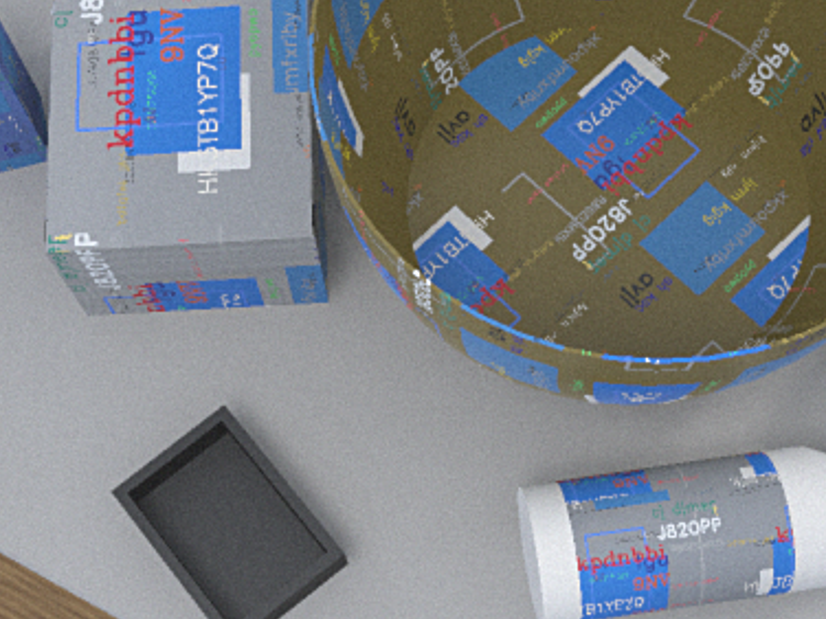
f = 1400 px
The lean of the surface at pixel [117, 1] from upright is 90°.
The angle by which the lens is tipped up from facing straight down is 21°.
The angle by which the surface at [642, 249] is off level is 0°.
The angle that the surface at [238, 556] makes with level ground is 0°.
